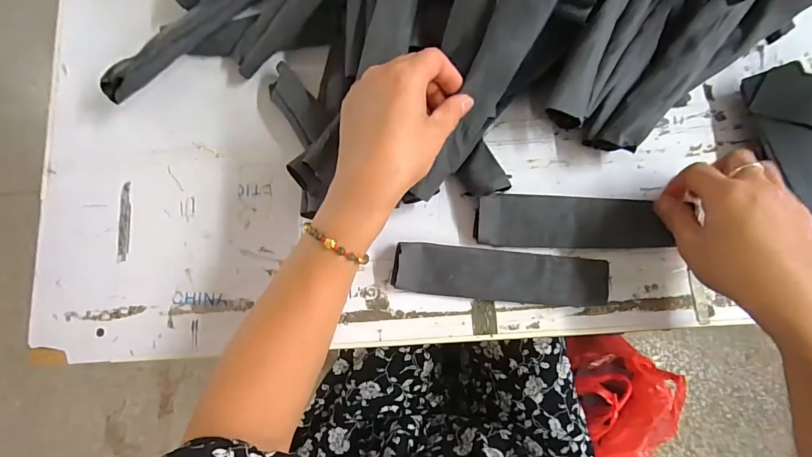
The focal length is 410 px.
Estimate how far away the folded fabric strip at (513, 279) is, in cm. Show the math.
Edge pixels: (393, 266), (608, 287)
Physical size ≈ 19.4 cm
Apparent size = √((608 − 393)² + (287 − 266)²) = 216 px
Distance = focal length × physical size ÷ apparent size = 410 × 19.4 ÷ 216 = 36.8 cm
